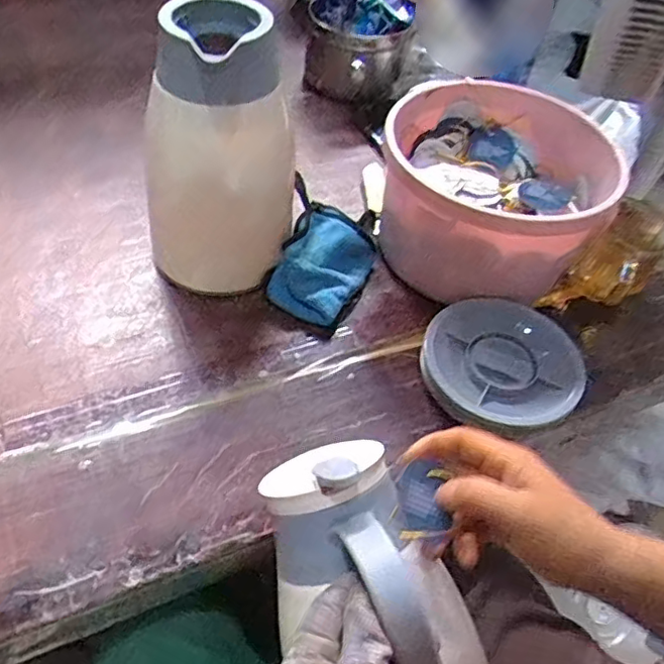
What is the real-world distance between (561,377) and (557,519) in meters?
0.20

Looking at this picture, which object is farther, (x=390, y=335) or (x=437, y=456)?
(x=390, y=335)

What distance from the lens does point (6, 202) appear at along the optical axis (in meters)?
0.68

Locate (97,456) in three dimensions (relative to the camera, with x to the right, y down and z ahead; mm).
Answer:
(-185, 98, 497)

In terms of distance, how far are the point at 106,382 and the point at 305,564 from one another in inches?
9.59

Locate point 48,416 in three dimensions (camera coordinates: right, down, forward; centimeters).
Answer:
(-23.2, 6.9, 51.7)

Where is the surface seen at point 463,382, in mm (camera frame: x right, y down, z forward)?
(113, 44, 542)

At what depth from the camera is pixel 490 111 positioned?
666 millimetres

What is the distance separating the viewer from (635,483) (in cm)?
71.9

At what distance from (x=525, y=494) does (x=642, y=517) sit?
1.771 feet

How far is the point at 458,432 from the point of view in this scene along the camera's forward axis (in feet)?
1.36

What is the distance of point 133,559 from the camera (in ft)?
1.48

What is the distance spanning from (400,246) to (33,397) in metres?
0.35

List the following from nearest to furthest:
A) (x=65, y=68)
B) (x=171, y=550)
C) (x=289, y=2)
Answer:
(x=171, y=550) → (x=65, y=68) → (x=289, y=2)

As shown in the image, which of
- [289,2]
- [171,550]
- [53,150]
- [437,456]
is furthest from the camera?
[289,2]

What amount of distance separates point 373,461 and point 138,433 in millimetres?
210

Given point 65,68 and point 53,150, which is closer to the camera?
point 53,150

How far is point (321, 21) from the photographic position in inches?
33.09

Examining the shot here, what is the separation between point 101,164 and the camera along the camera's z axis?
723 millimetres

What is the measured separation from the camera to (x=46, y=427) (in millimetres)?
510

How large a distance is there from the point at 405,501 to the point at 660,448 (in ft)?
1.42

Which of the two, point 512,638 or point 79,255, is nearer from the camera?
point 512,638

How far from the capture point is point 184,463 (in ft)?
1.64
